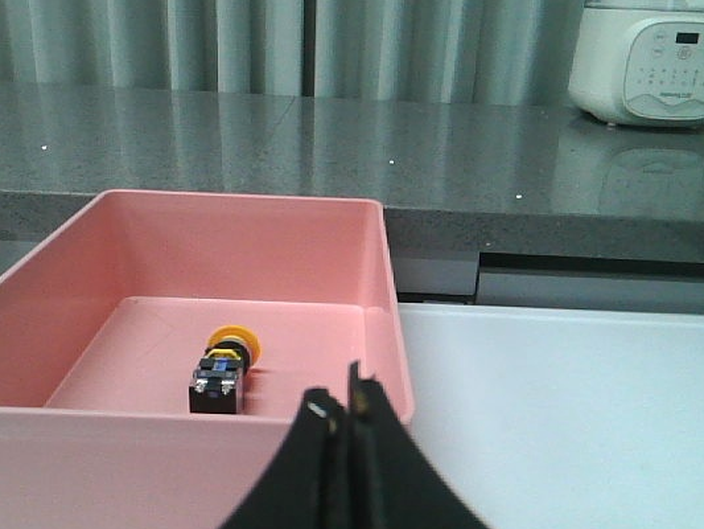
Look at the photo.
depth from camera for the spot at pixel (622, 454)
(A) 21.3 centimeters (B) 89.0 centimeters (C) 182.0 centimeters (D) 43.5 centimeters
(D)
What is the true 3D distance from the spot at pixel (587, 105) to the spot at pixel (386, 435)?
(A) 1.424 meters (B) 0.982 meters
(B)
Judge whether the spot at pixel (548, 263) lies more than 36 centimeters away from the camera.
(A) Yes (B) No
(A)
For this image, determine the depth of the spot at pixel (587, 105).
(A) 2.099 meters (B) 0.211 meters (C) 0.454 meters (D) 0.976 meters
(D)
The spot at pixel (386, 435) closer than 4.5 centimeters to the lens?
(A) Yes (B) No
(B)
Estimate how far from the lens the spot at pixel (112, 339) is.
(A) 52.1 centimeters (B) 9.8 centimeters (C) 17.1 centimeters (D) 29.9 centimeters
(A)
